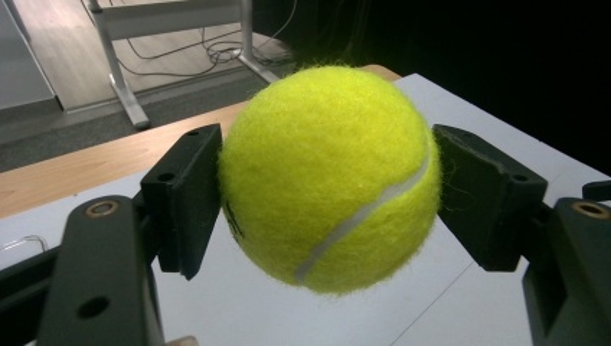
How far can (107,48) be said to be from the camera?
4.940ft

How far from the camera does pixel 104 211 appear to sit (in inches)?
2.87

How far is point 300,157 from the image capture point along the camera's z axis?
7.8cm

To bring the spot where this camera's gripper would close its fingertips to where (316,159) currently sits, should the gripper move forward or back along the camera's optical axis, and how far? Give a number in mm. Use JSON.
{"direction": "back", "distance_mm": 30}

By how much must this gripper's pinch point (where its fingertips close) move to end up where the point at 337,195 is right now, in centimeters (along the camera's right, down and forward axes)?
(0.3, 1.0, -3.1)

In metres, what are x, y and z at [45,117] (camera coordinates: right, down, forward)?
(-1.230, -0.264, 1.466)

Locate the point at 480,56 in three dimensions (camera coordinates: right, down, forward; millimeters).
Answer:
(661, -439, 1171)

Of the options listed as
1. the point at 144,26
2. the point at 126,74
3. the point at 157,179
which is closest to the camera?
the point at 157,179

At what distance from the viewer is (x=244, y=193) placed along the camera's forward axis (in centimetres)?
8.7

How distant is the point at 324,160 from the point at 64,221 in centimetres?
33.5

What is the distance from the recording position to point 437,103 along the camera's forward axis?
55.5cm

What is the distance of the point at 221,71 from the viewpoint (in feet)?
6.545

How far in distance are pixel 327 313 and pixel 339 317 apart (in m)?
0.010

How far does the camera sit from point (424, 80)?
2.026 ft

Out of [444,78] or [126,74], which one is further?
[126,74]

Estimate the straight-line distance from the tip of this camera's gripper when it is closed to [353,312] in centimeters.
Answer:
20.6

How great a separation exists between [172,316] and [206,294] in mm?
30

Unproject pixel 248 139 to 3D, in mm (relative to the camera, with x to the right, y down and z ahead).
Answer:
(-16, -9, 87)

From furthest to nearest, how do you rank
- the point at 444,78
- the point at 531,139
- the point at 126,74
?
the point at 126,74 > the point at 444,78 > the point at 531,139

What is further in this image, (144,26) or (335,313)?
(144,26)

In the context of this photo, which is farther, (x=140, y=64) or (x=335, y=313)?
(x=140, y=64)

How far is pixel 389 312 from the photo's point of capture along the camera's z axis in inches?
10.71

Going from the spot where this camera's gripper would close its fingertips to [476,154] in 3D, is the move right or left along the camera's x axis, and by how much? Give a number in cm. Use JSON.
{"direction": "right", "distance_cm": 4.3}

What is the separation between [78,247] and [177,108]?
5.699 ft

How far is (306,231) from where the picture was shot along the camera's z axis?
7.9cm

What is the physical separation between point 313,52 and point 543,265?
2.036m

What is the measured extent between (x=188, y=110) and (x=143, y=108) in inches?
8.76
